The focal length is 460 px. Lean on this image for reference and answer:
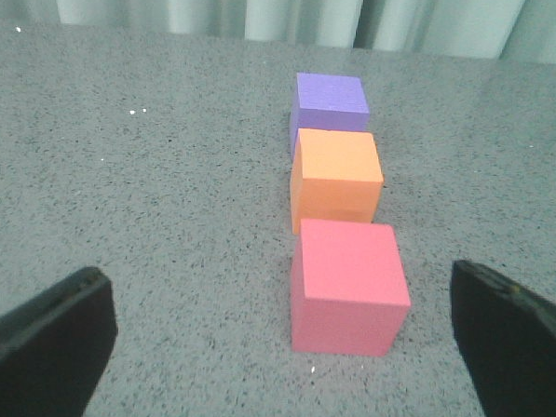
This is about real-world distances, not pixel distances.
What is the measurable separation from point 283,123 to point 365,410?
288 millimetres

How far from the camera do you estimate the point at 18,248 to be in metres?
0.328

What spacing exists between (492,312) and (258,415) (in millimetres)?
210

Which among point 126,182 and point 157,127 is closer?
point 126,182

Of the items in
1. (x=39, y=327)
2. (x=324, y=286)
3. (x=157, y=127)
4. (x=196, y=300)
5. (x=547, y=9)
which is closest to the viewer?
(x=39, y=327)

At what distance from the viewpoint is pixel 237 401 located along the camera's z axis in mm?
268

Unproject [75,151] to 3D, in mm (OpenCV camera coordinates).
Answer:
(-178, -51, 405)

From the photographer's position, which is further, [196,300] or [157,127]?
[157,127]

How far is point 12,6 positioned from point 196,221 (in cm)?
44.0

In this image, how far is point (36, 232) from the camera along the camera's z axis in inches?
13.33

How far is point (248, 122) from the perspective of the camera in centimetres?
46.3

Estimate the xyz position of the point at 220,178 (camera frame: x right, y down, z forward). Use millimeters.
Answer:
(-51, -27, 400)

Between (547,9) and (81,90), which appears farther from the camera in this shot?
(547,9)

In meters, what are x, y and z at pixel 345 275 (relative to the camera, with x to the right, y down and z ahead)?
(0.038, 0.038, 0.263)

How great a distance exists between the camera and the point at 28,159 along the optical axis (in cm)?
39.3

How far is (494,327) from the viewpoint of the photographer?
84mm

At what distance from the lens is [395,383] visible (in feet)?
0.934

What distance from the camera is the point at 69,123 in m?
0.432

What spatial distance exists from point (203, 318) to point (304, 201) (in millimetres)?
107

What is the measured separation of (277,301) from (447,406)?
0.121m

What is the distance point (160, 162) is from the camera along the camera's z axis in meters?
0.407

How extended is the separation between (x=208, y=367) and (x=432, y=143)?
0.319 m

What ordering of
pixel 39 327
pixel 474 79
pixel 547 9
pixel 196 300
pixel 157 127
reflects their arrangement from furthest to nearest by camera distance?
pixel 547 9, pixel 474 79, pixel 157 127, pixel 196 300, pixel 39 327
